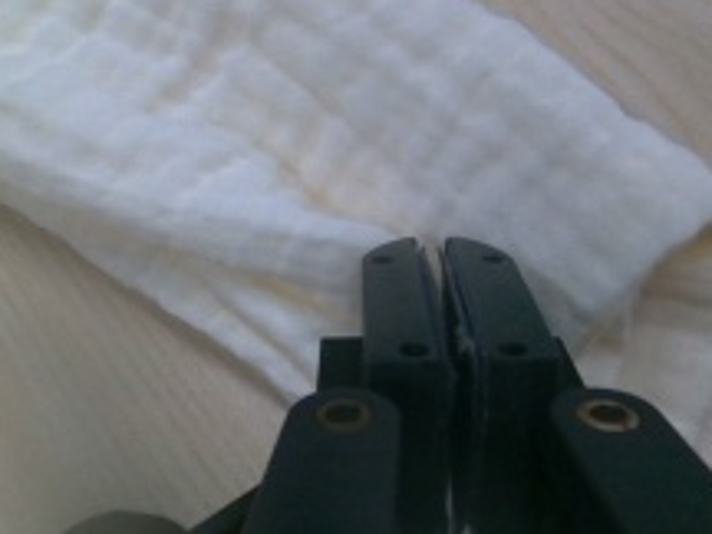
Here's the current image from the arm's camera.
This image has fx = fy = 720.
How far does the spot at (x=367, y=393) lie from the point of view of this shot?
7 centimeters.
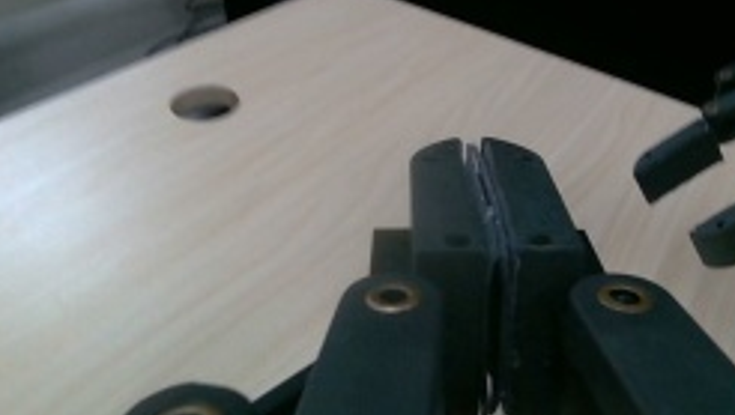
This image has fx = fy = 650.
How far does the spot at (x=321, y=317) lie from the point of view of this shot?
34 centimeters.
